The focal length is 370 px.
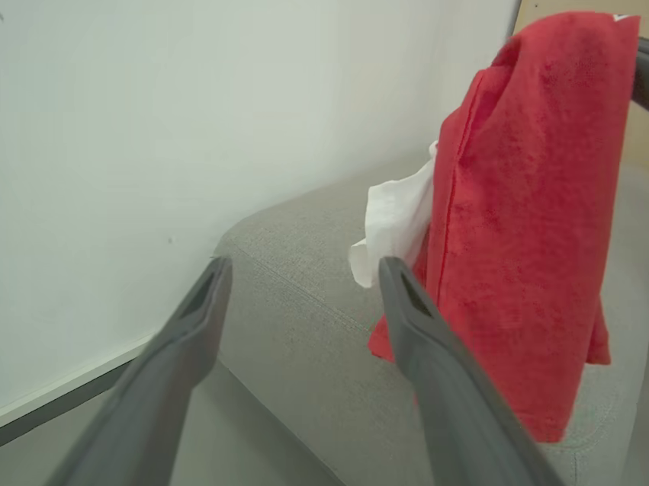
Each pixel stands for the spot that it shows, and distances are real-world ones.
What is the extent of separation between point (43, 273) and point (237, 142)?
382 mm

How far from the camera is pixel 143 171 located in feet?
1.853

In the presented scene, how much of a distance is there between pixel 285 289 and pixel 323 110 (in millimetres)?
496

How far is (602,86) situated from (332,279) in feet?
1.087

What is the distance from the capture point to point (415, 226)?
0.231 metres

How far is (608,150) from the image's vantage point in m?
0.174

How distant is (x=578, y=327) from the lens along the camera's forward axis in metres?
0.196

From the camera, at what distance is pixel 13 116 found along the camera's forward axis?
16.30 inches

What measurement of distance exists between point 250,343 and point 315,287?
0.435 feet

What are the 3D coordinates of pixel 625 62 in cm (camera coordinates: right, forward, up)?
(13.3, 16.5, 8.0)

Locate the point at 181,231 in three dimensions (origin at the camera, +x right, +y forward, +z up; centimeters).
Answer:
(-26.0, 66.2, 2.2)

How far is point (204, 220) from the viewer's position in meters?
0.690

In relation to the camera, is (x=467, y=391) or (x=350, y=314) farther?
(x=350, y=314)

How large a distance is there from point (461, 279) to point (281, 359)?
31.7 cm

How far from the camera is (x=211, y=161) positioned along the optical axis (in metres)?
0.654

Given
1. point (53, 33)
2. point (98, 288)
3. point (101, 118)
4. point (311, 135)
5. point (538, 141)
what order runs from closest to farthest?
point (538, 141), point (53, 33), point (101, 118), point (98, 288), point (311, 135)

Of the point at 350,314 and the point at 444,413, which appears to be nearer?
the point at 444,413

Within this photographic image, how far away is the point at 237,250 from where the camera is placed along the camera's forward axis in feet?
1.708

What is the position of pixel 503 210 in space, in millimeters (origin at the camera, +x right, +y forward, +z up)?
(93, 196, 17)

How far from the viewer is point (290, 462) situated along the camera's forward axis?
57.5 centimetres

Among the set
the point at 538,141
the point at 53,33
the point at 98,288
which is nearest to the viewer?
the point at 538,141

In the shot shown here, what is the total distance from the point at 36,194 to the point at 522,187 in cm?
55.4

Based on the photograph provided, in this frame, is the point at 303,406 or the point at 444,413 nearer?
the point at 444,413
